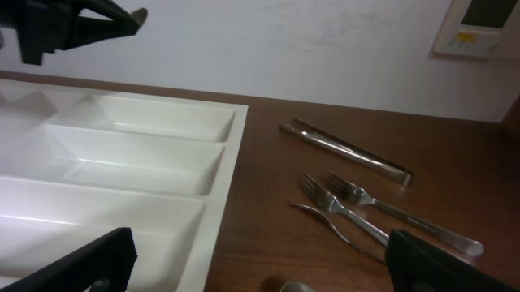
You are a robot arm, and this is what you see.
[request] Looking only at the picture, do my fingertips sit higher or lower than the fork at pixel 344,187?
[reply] Lower
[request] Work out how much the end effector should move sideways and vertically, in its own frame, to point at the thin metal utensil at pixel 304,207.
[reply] 2.2 in right and 5.3 in down
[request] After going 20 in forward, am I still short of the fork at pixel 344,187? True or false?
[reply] False
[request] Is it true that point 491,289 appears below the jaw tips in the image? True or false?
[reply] True
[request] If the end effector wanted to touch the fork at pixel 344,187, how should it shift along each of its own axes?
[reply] 4.5 in right, 5.0 in down and 8.9 in forward
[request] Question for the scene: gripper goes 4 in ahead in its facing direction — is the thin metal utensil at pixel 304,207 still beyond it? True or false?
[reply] True
